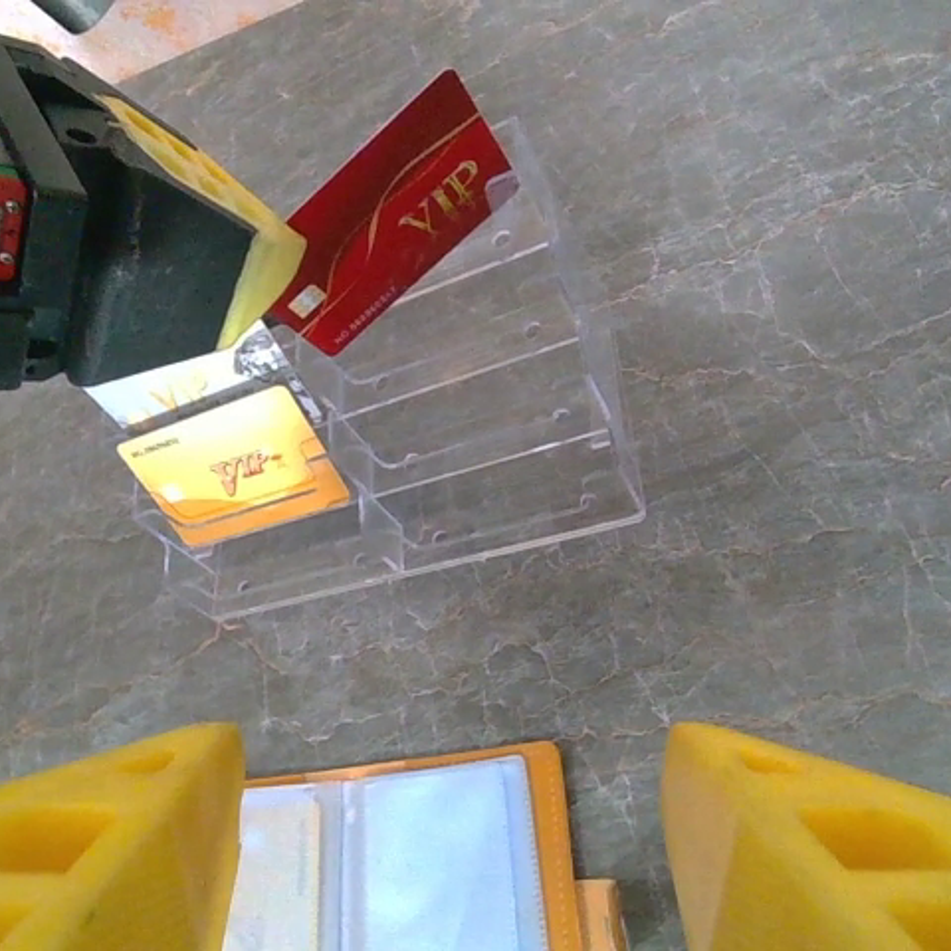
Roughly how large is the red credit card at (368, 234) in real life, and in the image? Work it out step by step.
Physical span: about 8.6 cm
Endpoints: (276, 320), (487, 125)
Span in the image = sqrt((487 - 276)^2 + (320 - 125)^2) = 287 px
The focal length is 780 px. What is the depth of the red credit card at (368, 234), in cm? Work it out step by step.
Depth = focal length * physical span / span in the image = 780 * 8.6 / 287 = 23.4 cm
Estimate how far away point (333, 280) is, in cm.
23.9
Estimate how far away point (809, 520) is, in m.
0.248
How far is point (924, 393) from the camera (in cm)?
24.8
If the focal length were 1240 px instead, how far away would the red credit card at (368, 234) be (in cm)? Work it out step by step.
Depth = focal length * physical span / span in the image = 1240 * 8.6 / 287 = 37.2 cm
